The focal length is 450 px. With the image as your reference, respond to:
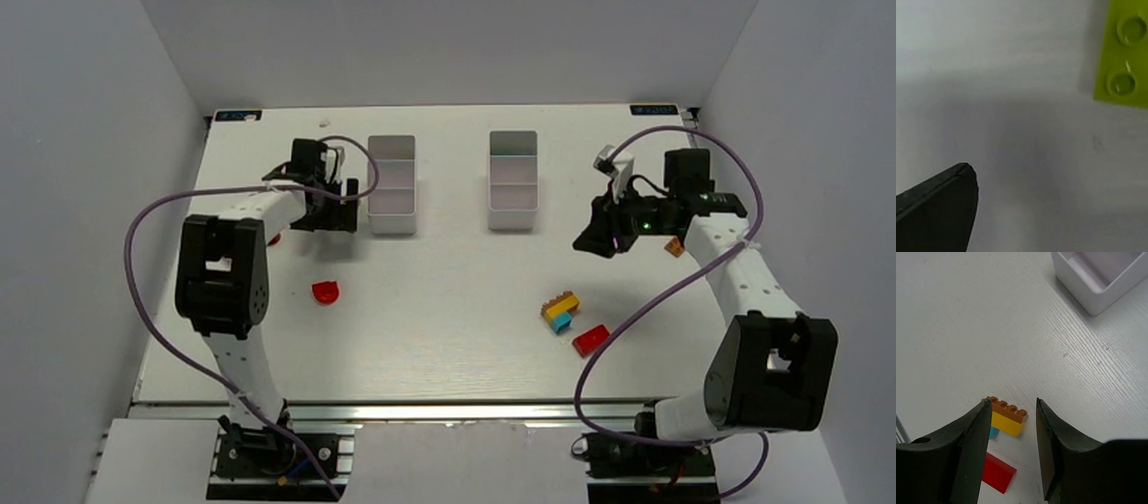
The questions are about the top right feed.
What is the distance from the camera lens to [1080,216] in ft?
0.561

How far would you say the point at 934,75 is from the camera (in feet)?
0.520

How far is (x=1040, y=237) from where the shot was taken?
0.581 ft

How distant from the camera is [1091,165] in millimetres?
162

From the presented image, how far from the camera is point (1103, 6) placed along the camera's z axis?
5.54 inches

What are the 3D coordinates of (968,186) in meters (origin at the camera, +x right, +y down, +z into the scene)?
(-0.016, 0.019, 0.147)

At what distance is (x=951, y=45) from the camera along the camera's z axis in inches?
6.06

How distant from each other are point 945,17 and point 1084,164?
68 millimetres

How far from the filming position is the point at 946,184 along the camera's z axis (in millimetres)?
129

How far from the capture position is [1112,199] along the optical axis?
166 mm

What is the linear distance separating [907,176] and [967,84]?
44mm

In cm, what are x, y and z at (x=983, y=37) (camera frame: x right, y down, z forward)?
(-1.2, -2.9, 15.1)

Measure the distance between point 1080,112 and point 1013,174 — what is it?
3.5cm

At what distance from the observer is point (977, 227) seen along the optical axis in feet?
0.588

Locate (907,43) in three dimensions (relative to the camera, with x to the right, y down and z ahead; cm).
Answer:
(-3.6, -2.7, 15.6)

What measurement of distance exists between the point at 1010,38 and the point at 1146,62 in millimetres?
47

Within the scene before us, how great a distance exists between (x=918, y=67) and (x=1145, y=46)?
0.251 ft
